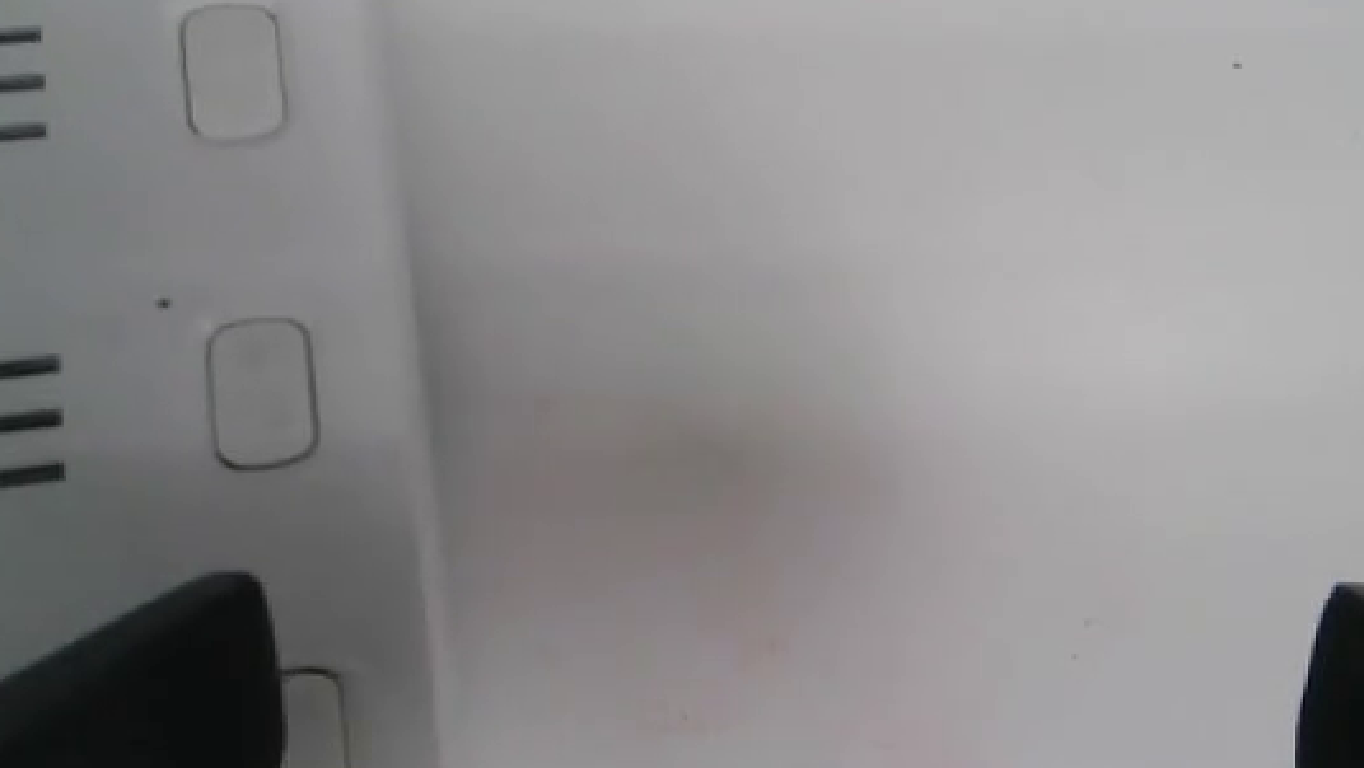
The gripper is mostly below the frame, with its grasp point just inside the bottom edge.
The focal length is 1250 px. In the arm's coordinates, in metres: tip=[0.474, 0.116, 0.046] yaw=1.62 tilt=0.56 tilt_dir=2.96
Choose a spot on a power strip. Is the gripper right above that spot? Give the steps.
Power strip: at (194, 395)
Spot straight below the gripper: (715, 697)
Error right in the image ~ -0.065 m
Error up in the image ~ 0.036 m
Image right, in the arm's axes = (cos(yaw), sin(yaw)) = (cos(1.62), sin(1.62)) = (-0.049, 0.999)
Image up, in the arm's axes = (-sin(yaw), cos(yaw)) = (-0.999, -0.049)
Move = error right * image right + error up * image up = -0.065 * (-0.049, 0.999) + 0.036 * (-0.999, -0.049) = (-0.033, -0.067) m
Target = tip + move = (0.474, 0.116) + (-0.033, -0.067) = (0.441, 0.049) m
Length of the move = sqrt((-0.033)**2 + (-0.067)**2) = 0.075 m
Lined up (within 0.02 m)? 0.075 >= 0.02, so no
